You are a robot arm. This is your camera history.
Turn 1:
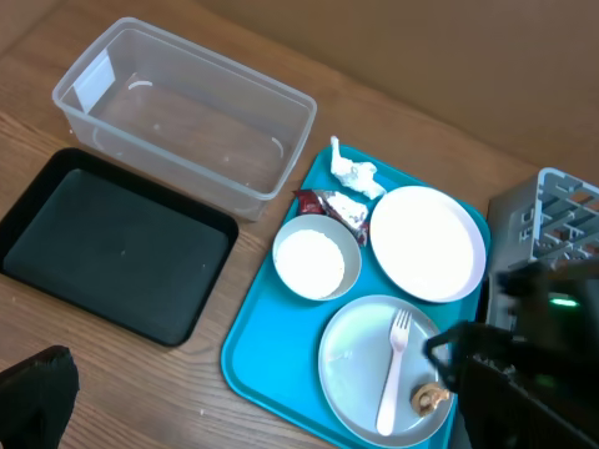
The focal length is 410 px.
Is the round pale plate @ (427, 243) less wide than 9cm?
nope
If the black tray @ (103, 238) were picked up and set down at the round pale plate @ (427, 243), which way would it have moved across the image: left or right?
right
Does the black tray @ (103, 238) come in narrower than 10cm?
nope
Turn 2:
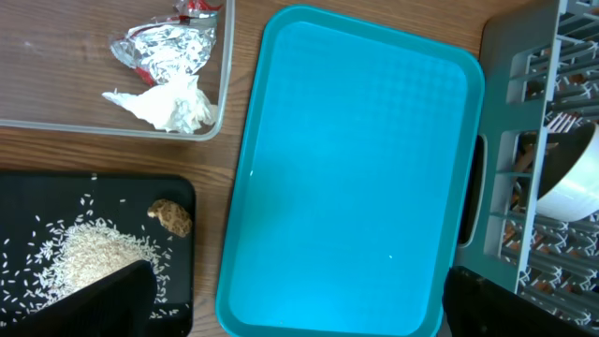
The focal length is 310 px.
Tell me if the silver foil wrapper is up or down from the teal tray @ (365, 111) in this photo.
up
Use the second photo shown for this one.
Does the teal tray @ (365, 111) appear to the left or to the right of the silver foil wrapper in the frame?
right
